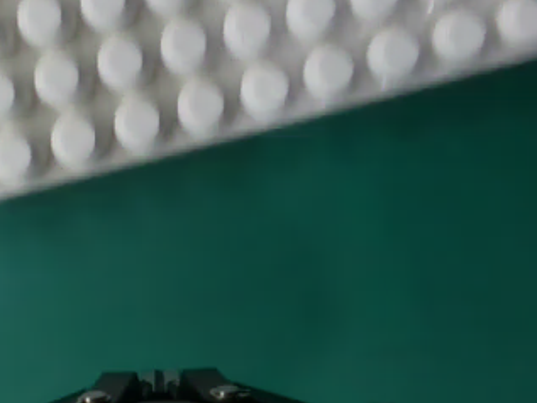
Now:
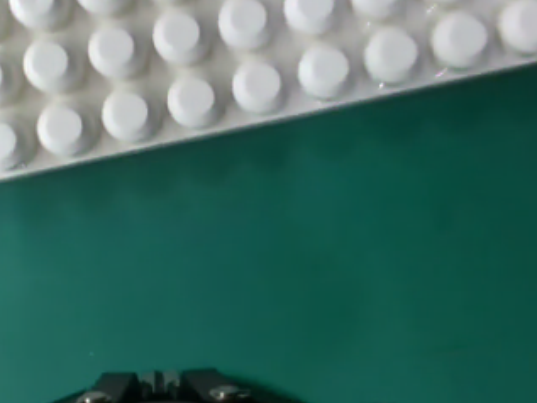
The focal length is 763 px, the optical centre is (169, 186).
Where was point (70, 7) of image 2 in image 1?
[14, 39]
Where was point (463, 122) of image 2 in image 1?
[404, 134]
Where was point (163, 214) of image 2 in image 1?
[117, 236]
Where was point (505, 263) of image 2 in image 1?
[452, 269]
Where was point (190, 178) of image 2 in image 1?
[142, 200]
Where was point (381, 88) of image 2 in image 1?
[321, 105]
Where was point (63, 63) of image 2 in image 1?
[10, 93]
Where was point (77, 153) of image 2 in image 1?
[29, 180]
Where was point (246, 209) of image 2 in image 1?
[198, 228]
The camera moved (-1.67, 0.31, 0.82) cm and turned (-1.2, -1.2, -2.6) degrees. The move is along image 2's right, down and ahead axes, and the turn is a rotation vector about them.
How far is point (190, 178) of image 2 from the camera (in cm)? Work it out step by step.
Match in image 1: (142, 200)
Lens distortion: small
Without the rotation = (142, 200) rotated by (1.2, 1.2, 2.6) degrees = (158, 183)
Parallax in x = 158 − 190 = -32 px
Pixels from centre = 158 − 169 = -11 px
Depth = (focal length × move right − pixels from centre × move ahead) ÷ parallax = (763 × (-1.67) − (-11) × 0.82) ÷ (-32) = (-1274.21 − (-9.02)) ÷ (-32) = -1265.19 ÷ (-32) = 39.5 cm
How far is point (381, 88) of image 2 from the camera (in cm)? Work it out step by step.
Match in image 1: (321, 105)
Lens distortion: small
Without the rotation = (321, 105) rotated by (1.2, 1.2, 2.6) degrees = (342, 96)
Parallax in x = 342 − 381 = -39 px
Pixels from centre = 342 − 169 = 173 px
Depth = (focal length × move right − pixels from centre × move ahead) ÷ parallax = (763 × (-1.67) − 173 × 0.82) ÷ (-39) = (-1274.21 − 141.86) ÷ (-39) = -1416.07 ÷ (-39) = 36.3 cm
